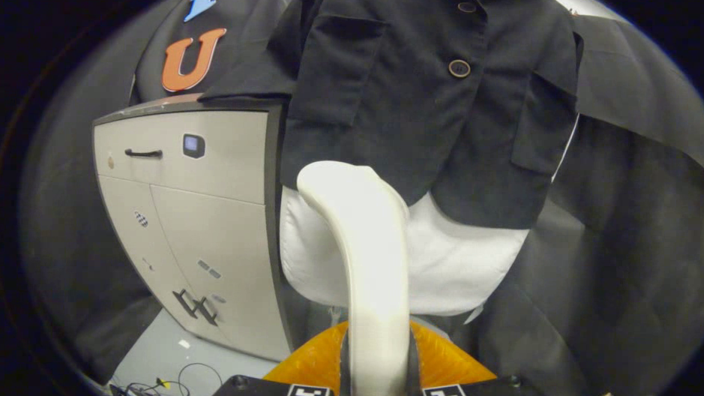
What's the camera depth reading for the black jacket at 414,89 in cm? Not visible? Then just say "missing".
approximately 23.2 cm
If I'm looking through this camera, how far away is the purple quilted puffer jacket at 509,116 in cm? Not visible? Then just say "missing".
missing
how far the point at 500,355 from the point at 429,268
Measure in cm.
approximately 107.1 cm
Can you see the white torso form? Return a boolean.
true
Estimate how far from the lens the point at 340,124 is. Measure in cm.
approximately 24.5 cm
